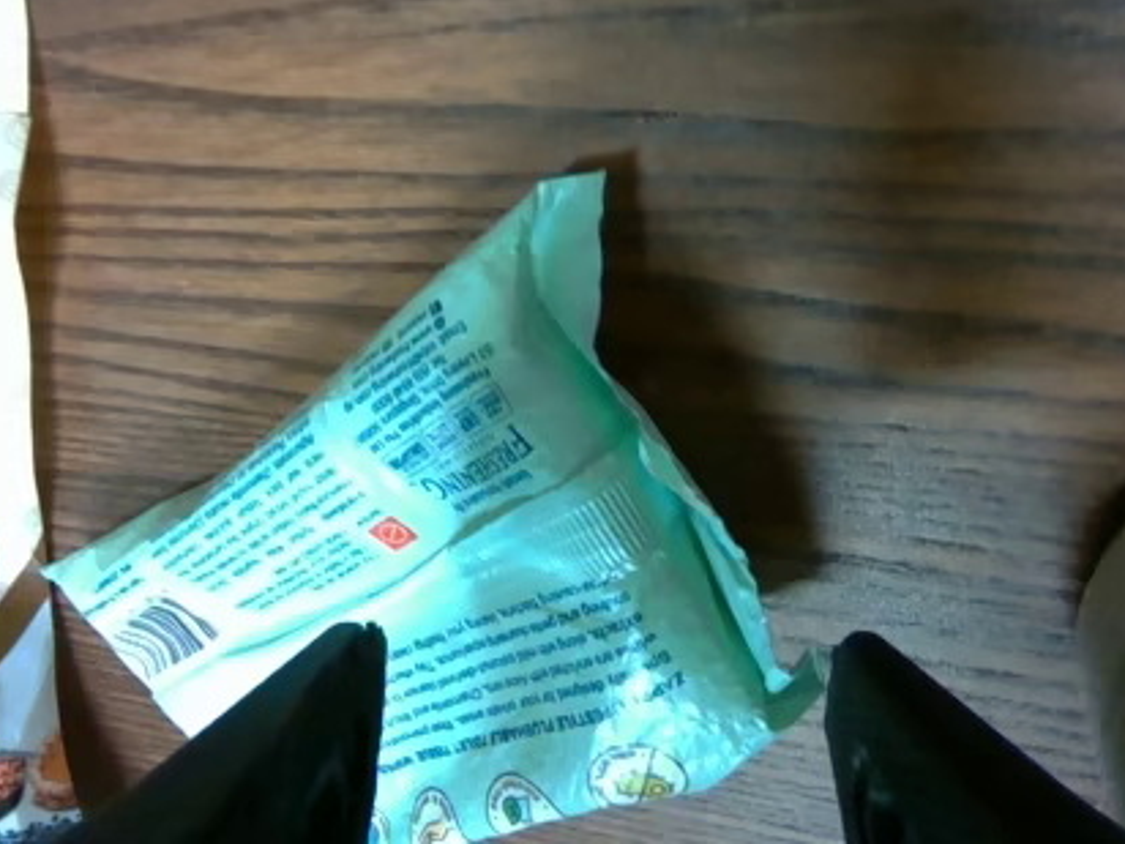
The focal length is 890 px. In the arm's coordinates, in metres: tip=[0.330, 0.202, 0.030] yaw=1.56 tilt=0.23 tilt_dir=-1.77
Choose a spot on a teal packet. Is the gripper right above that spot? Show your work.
Teal packet: pixel (465, 506)
Going straight down, the gripper lands at: (637, 595)
Error right in the picture: about -0.023 m
Error up in the picture: about 0.007 m
Picture right, in the arm's axes = (cos(yaw), sin(yaw)) = (cos(1.56), sin(1.56)) = (0.011, 1.000)
Picture up, in the arm's axes = (-sin(yaw), cos(yaw)) = (-1.000, 0.011)
Move = error right * picture right + error up * picture up = -0.023 * (0.011, 1.000) + 0.007 * (-1.000, 0.011) = (-0.007, -0.023) m
New position = tip + move = (0.330, 0.202) + (-0.007, -0.023) = (0.323, 0.179) m
Distance to move = sqrt((-0.007)^2 + (-0.023)^2) = 0.024 m
Lined up (within 0.02 m)? 0.024 >= 0.02, so no
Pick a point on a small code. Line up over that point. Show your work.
Small code: pixel (167, 635)
Going straight down, the gripper lands at: (637, 595)
Error right in the picture: about -0.080 m
Error up in the picture: about -0.030 m
Picture right, in the arm's axes = (cos(yaw), sin(yaw)) = (cos(1.56), sin(1.56)) = (0.011, 1.000)
Picture up, in the arm's axes = (-sin(yaw), cos(yaw)) = (-1.000, 0.011)
Move = error right * picture right + error up * picture up = -0.080 * (0.011, 1.000) + (-0.030) * (-1.000, 0.011) = (0.029, -0.080) m
New position = tip + move = (0.330, 0.202) + (0.029, -0.080) = (0.359, 0.122) m
Distance to move = sqrt(0.029^2 + (-0.080)^2) = 0.085 m
Lined up before moving (within 0.02 m)? 0.085 >= 0.02, so no
